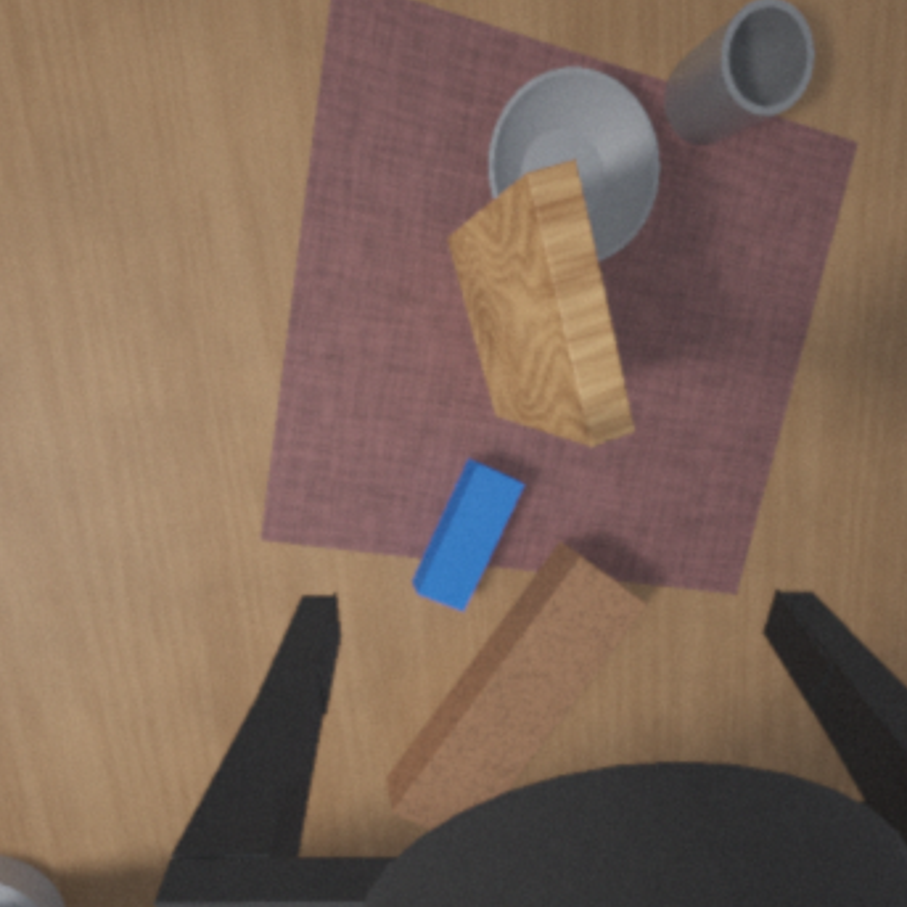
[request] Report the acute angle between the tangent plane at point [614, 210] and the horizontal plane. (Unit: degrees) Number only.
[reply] 39
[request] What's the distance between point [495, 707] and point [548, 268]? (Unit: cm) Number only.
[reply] 23
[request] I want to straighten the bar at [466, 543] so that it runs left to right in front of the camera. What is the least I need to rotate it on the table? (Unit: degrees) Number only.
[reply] 65
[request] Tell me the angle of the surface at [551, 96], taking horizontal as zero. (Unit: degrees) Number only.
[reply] 43
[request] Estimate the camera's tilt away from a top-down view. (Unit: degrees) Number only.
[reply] 15
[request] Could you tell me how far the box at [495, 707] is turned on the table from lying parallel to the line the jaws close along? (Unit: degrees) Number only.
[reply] 53
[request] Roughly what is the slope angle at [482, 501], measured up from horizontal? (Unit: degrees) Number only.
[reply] 0
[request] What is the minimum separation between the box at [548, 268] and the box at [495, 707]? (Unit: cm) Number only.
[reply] 8
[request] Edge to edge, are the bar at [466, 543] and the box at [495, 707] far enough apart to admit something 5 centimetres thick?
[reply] No.
